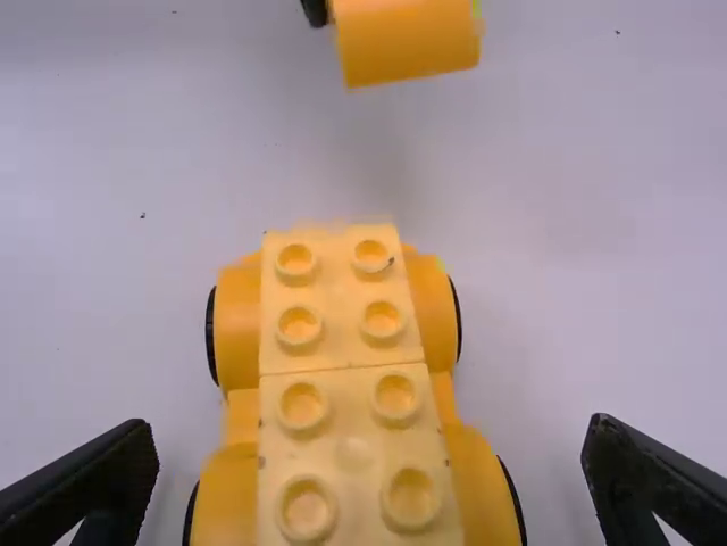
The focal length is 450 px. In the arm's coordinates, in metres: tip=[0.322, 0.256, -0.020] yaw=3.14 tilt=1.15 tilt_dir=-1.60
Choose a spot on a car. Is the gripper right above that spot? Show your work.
Car: pixel (342, 398)
Spot straight below the gripper: (368, 441)
Gap right in the picture ≈ -0.006 m
Gap up in the picture ≈ 0.000 m
Picture right, in the arm's axes = (cos(yaw), sin(yaw)) = (cos(3.14), sin(3.14)) = (-1.000, 0.002)
Picture up, in the arm's axes = (-sin(yaw), cos(yaw)) = (-0.002, -1.000)
Move = gap right · picture right + gap up · picture up = -0.006 · (-1.000, 0.002) + 0.000 · (-0.002, -1.000) = (0.006, 0.000) m
New position = tip + move = (0.322, 0.256) + (0.006, 0.000) = (0.328, 0.256) m
Length of the move = √(0.006² + 0.000²) = 0.006 m
Lined up (within 0.02 m)? 0.006 < 0.02, so yes
